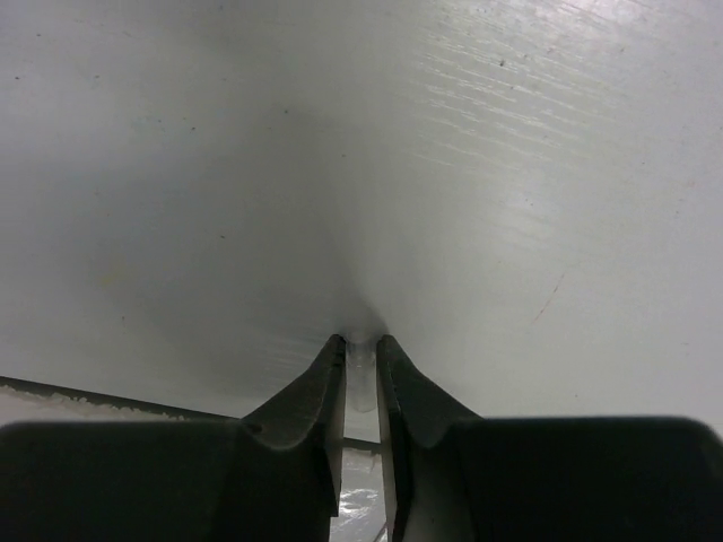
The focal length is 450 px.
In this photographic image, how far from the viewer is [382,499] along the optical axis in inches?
7.69

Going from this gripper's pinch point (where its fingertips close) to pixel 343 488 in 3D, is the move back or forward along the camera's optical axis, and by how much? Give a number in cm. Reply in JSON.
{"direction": "forward", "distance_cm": 4.2}

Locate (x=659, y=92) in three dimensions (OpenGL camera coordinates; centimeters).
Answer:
(6.9, 4.3, -10.3)

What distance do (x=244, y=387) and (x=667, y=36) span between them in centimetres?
15.8

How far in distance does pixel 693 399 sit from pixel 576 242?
9.0 cm

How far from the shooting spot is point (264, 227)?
12.4 centimetres

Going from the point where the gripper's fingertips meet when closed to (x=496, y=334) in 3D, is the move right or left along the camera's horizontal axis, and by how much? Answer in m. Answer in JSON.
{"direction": "right", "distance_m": 0.044}

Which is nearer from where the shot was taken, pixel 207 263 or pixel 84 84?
pixel 84 84

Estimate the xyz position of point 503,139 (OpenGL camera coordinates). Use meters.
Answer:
(0.034, 0.033, -0.110)

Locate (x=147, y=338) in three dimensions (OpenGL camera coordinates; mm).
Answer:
(-73, -21, -148)

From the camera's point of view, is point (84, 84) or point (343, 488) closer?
point (84, 84)

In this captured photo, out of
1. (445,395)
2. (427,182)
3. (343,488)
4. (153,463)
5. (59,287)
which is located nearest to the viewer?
(153,463)

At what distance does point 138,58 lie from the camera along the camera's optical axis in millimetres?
100

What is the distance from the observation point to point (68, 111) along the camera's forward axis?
106mm

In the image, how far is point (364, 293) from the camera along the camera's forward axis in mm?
137

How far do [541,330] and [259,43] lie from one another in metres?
0.116

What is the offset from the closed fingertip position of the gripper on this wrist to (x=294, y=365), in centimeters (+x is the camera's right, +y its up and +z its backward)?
(-2.3, -0.8, -0.5)

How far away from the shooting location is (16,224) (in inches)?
4.88

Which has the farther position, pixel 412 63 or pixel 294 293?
pixel 294 293

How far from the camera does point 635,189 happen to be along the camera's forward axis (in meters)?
0.117

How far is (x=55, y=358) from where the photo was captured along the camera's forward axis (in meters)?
0.154

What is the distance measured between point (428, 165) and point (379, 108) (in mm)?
19

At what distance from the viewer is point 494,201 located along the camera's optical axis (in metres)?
0.119

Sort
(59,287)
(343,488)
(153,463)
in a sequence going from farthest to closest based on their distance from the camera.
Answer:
(343,488) → (59,287) → (153,463)

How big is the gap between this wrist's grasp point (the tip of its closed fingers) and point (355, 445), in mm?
55

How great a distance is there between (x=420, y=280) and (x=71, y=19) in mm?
106

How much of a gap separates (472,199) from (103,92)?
0.095 metres
